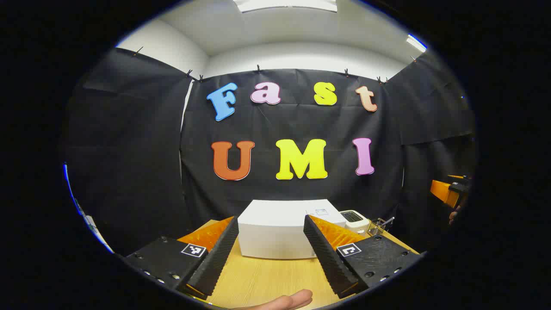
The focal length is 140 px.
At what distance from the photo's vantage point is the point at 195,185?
33.18 inches

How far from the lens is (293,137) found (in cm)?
88.6

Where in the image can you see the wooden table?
[267,275]

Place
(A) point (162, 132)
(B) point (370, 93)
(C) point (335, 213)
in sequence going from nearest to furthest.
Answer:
(C) point (335, 213) → (A) point (162, 132) → (B) point (370, 93)

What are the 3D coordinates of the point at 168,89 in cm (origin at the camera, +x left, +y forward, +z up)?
(77.6, 67.1, 56.5)

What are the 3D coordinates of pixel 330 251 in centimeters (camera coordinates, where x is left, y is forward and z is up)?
(-3.9, 6.6, -7.3)

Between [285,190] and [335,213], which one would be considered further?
[285,190]

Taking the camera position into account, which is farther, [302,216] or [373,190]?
[373,190]

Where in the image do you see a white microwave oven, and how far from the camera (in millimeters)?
[275, 234], 392 millimeters

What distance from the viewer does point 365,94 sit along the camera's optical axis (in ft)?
2.762

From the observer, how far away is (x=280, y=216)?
474 mm

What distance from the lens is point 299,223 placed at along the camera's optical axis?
40.3 centimetres

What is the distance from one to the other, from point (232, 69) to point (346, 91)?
3.557ft

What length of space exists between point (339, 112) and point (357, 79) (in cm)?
49.3

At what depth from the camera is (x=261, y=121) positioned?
0.908 m

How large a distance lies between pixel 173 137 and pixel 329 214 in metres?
1.059

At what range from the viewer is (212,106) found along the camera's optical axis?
919 mm

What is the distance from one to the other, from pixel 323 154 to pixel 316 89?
22.58 inches

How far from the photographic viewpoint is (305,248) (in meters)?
0.388
